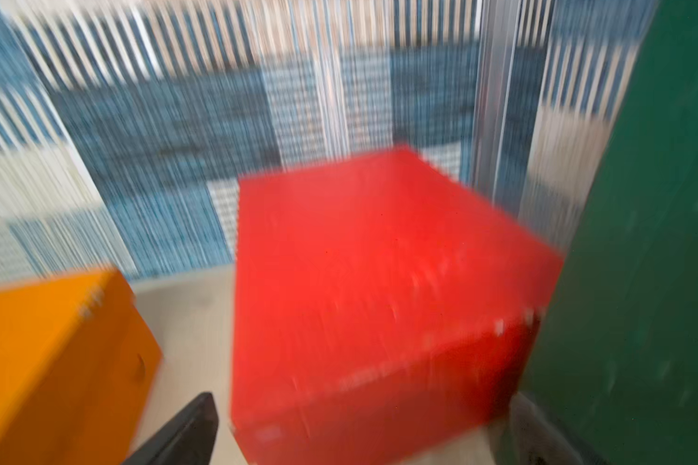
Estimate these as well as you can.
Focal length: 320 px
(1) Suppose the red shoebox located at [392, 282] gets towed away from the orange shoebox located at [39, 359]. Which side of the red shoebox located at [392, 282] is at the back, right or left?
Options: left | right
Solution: left
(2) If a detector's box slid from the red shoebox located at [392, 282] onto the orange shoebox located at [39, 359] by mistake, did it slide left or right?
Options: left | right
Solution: left
